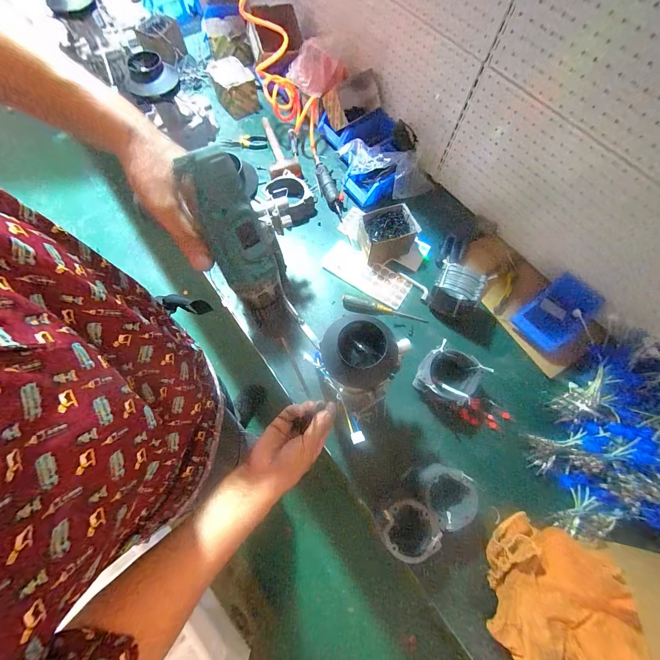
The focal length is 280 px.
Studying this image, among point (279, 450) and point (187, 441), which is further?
point (279, 450)

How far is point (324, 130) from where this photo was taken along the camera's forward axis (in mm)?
972

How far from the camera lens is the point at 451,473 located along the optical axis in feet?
1.871

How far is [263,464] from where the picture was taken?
38.3 centimetres

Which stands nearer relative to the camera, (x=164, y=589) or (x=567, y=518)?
(x=164, y=589)

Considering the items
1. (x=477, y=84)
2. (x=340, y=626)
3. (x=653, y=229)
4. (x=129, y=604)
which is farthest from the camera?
(x=340, y=626)

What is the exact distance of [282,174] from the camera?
855 millimetres

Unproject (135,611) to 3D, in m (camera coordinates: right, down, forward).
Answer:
(-0.191, 0.276, 0.280)

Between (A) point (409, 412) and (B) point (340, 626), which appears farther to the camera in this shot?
(B) point (340, 626)

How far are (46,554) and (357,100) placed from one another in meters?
1.208

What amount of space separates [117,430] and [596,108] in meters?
0.887

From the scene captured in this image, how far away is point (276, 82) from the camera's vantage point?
878mm

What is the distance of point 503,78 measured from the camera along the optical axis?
629mm

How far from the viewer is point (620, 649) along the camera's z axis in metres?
0.503

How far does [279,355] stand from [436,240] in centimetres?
57.1

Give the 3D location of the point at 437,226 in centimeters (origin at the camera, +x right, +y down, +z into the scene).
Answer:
(32.7, -31.6, 86.6)

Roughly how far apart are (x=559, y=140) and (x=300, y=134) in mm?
752

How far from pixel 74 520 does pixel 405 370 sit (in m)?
0.626

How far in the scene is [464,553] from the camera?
591mm

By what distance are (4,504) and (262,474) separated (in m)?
0.268

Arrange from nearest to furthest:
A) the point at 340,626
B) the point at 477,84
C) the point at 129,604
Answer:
the point at 129,604 < the point at 477,84 < the point at 340,626

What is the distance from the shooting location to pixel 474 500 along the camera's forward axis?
54.8 cm

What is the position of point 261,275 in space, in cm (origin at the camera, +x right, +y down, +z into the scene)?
(-6.4, -5.1, 26.7)
